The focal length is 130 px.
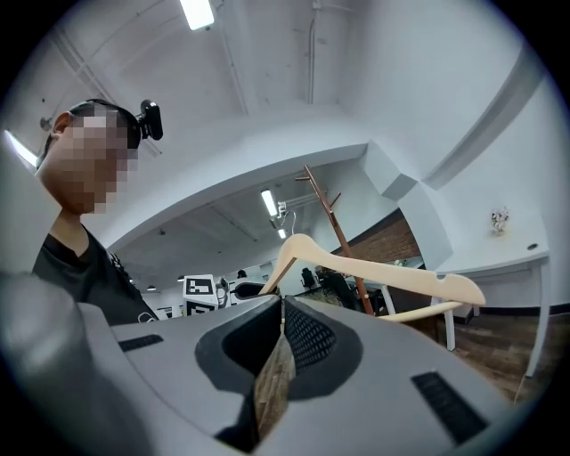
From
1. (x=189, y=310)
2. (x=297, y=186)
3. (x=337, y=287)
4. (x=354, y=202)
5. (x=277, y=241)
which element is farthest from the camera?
(x=277, y=241)

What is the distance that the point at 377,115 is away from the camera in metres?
1.033

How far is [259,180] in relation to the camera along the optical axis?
1322 millimetres

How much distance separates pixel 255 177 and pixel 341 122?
127.0 cm

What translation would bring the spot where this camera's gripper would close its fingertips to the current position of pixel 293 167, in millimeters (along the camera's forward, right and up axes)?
(1205, 89, 675)

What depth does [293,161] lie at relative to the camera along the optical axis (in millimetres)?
1227

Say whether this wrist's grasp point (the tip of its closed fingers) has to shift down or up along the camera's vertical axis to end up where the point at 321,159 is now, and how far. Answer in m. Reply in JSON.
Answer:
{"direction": "up", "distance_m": 0.780}

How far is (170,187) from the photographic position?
1224mm

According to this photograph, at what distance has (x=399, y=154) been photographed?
3.300ft

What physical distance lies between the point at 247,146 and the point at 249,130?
29.3 centimetres

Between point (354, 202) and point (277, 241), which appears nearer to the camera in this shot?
point (354, 202)

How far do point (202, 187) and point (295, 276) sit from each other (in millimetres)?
5328

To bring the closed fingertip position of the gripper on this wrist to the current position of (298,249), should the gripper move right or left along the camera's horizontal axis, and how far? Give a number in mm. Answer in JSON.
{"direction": "right", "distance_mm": 31}

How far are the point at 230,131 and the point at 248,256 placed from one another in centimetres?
497.8

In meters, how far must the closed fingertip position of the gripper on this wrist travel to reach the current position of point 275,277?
0.174

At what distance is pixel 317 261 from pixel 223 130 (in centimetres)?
196.8

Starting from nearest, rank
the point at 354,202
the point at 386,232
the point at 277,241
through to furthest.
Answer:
the point at 386,232
the point at 354,202
the point at 277,241

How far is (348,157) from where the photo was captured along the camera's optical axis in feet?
4.476

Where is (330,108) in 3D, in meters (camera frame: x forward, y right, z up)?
(1.433, 0.623, 1.652)

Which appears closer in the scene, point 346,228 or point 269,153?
point 269,153

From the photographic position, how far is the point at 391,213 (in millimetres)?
1516

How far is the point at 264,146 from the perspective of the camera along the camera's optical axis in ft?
4.130

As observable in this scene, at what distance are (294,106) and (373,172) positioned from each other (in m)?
1.361

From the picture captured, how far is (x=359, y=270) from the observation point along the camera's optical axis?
147mm

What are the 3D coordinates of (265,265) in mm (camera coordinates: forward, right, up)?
(5419, -811, -1548)

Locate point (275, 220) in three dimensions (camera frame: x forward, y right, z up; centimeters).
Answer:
(393.9, -28.9, 23.5)
